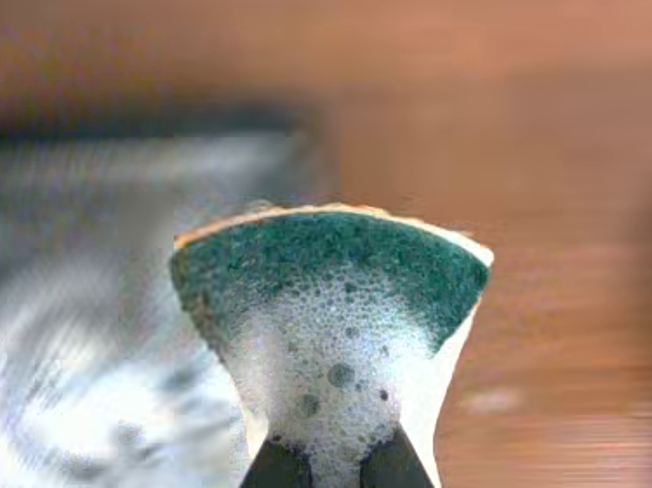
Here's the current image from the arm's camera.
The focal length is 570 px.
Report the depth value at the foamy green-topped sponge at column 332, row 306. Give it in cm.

I'd estimate 8.2 centimetres.

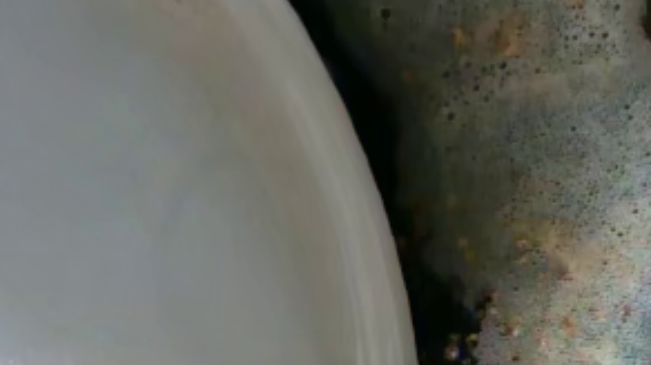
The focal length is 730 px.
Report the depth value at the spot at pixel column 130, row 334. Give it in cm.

I'd estimate 10.8 centimetres.

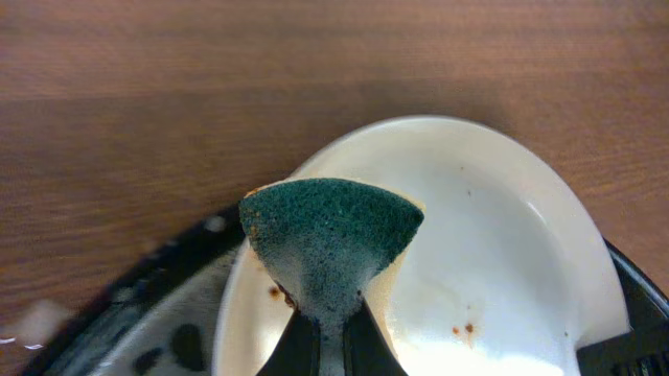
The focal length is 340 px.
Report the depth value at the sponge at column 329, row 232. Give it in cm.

I'd estimate 8.4 centimetres.

